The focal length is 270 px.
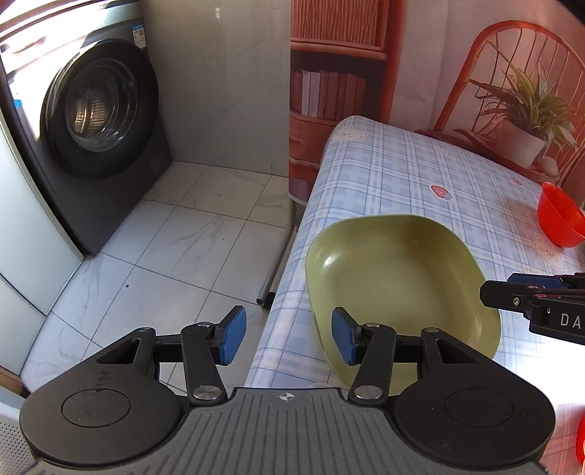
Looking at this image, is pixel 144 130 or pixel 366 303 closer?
pixel 366 303

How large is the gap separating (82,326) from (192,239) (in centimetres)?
50.0

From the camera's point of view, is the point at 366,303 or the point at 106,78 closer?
the point at 366,303

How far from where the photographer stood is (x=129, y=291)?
77.2 cm

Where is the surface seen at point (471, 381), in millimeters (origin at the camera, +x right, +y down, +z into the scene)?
(47, 35, 52)

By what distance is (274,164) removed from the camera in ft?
3.539

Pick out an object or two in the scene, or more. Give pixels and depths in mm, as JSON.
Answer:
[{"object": "dark washing machine", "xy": [99, 113], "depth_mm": 680}]

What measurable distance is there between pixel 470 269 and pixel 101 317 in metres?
0.934

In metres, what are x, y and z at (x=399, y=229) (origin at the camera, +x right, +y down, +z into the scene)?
(0.098, -0.015, 0.224)

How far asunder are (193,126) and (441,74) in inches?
37.74

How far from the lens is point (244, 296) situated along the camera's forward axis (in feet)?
2.559

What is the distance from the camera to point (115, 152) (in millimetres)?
759

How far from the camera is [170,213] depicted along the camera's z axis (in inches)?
38.64

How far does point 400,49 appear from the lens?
0.365m

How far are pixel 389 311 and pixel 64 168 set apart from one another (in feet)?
2.954

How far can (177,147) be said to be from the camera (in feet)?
3.722

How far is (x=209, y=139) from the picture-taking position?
1.059 meters

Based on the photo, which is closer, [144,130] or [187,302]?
[187,302]
